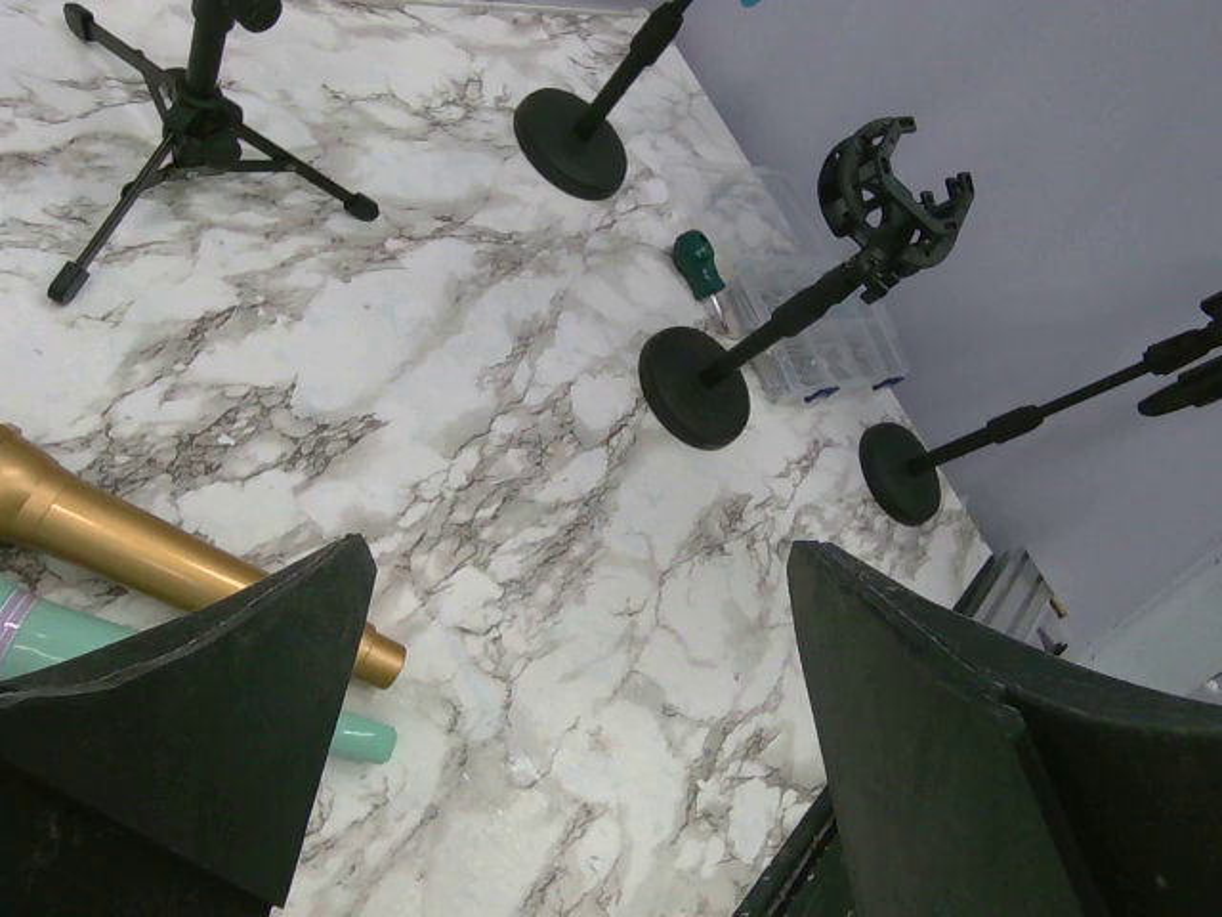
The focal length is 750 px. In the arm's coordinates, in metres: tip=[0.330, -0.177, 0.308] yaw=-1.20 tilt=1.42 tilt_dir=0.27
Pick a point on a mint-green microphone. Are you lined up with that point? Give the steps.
Mint-green microphone: pixel (44, 635)
Where the gripper would land if lowered straight down: (278, 753)
Gap right in the picture ≈ -0.104 m
Gap up in the picture ≈ 0.031 m
Picture right, in the arm's axes = (cos(yaw), sin(yaw)) = (cos(-1.20), sin(-1.20)) = (0.362, -0.932)
Picture up, in the arm's axes = (-sin(yaw), cos(yaw)) = (0.932, 0.362)
Move = gap right * picture right + gap up * picture up = -0.104 * (0.362, -0.932) + 0.031 * (0.932, 0.362) = (-0.009, 0.108) m
New position = tip + move = (0.330, -0.177) + (-0.009, 0.108) = (0.321, -0.069) m
Distance to move = sqrt((-0.009)^2 + 0.108^2) = 0.108 m
Lined up (within 0.02 m)? 0.108 >= 0.02, so no
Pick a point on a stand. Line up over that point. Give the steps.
Stand: pixel (205, 132)
Where the gripper would land if lowered straight down: (278, 753)
Gap right in the picture ≈ -0.115 m
Gap up in the picture ≈ 0.296 m
Picture right, in the arm's axes = (cos(yaw), sin(yaw)) = (cos(-1.20), sin(-1.20)) = (0.362, -0.932)
Picture up, in the arm's axes = (-sin(yaw), cos(yaw)) = (0.932, 0.362)
Move = gap right * picture right + gap up * picture up = -0.115 * (0.362, -0.932) + 0.296 * (0.932, 0.362) = (0.234, 0.214) m
New position = tip + move = (0.330, -0.177) + (0.234, 0.214) = (0.564, 0.037) m
Distance to move = sqrt(0.234^2 + 0.214^2) = 0.317 m
Lined up to begin with (within 0.02 m)? 0.317 >= 0.02, so no
